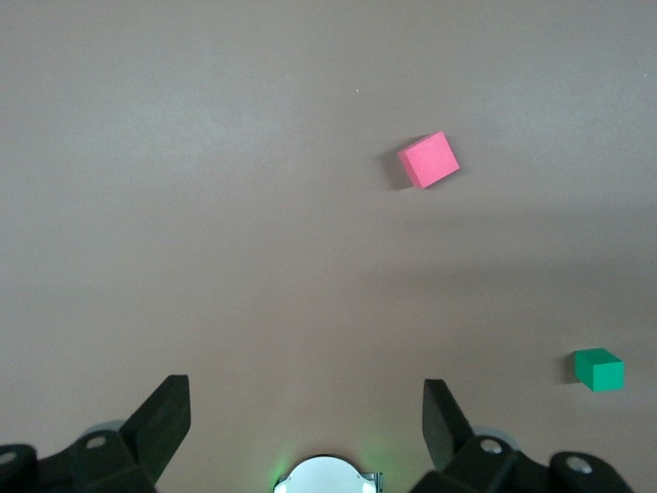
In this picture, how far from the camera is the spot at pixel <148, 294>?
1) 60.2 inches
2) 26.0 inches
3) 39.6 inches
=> 2) 26.0 inches
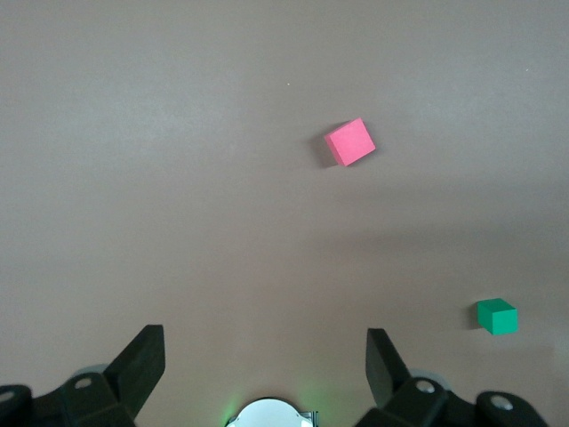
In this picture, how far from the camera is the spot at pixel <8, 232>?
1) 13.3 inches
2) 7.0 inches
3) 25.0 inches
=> 3) 25.0 inches
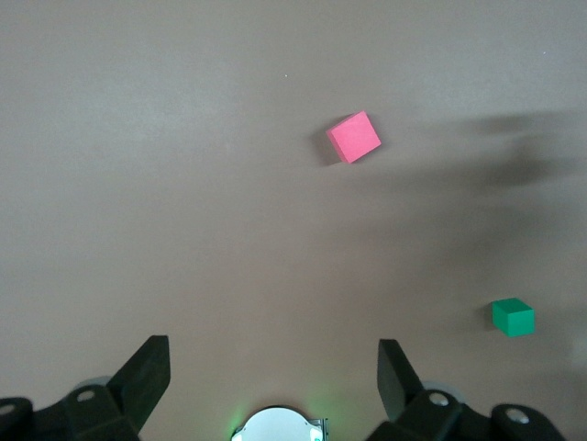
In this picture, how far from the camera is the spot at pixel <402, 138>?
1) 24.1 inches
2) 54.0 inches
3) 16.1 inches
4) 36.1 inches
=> 1) 24.1 inches
